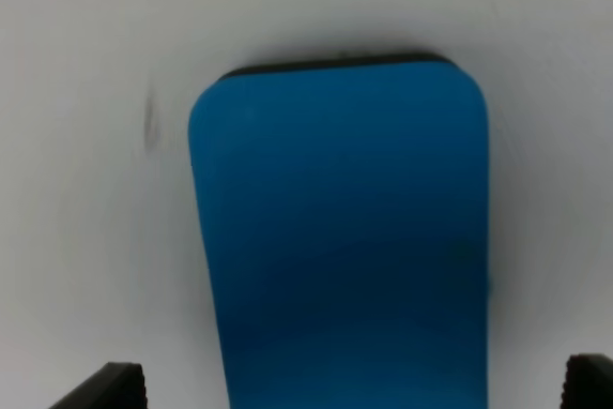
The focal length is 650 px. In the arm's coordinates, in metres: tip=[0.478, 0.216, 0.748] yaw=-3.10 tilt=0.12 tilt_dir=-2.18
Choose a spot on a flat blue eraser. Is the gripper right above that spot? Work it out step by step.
Flat blue eraser: at (341, 248)
Where the gripper would land: (349, 358)
Gap right in the picture ≈ -0.001 m
Gap up in the picture ≈ 0.024 m
Picture right, in the arm's axes = (cos(yaw), sin(yaw)) = (cos(-3.10), sin(-3.10)) = (-0.999, -0.042)
Picture up, in the arm's axes = (-sin(yaw), cos(yaw)) = (0.042, -0.999)
Move = gap right * picture right + gap up * picture up = -0.001 * (-0.999, -0.042) + 0.024 * (0.042, -0.999) = (0.002, -0.024) m
Target = tip + move = (0.478, 0.216) + (0.002, -0.024) = (0.480, 0.192) m
Length of the move = sqrt(0.002^2 + (-0.024)^2) = 0.024 m
Lined up (within 0.02 m)? 0.024 >= 0.02, so no
